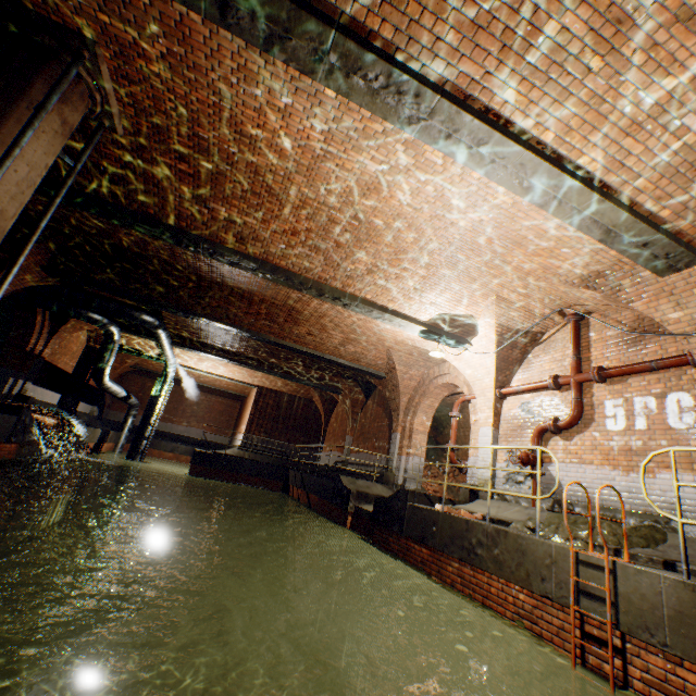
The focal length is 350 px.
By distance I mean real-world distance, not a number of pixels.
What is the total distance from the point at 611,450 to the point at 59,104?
10346mm

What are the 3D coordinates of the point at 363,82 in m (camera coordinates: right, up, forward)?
(0.17, 2.91, 3.81)

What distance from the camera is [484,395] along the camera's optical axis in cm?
976

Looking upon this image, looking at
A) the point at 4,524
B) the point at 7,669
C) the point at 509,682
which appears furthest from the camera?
the point at 4,524

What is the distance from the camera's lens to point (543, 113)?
3.95 m

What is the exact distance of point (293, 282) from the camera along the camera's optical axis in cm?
832

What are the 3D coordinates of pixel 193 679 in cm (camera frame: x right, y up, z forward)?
(-398, -851, 895)

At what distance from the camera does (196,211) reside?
7.00 meters

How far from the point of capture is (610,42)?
3.38 meters

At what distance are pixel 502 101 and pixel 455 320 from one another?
5619mm

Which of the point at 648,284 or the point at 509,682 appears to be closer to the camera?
the point at 509,682

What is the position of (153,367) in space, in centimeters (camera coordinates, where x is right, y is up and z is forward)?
(-1339, -131, 2400)

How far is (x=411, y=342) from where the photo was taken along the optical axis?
11.3 metres

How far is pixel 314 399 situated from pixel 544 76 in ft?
67.1

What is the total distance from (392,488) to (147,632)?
8.82m

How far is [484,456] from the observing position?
364 inches

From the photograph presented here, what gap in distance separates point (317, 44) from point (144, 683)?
1317cm

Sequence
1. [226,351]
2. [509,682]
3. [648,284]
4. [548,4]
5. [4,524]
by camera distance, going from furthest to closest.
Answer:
[226,351] → [4,524] → [648,284] → [509,682] → [548,4]

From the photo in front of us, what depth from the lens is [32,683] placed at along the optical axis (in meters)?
7.66

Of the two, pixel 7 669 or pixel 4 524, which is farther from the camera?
pixel 4 524

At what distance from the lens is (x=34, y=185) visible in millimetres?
4461

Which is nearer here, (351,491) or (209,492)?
(351,491)

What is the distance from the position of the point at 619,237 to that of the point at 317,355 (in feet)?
32.3
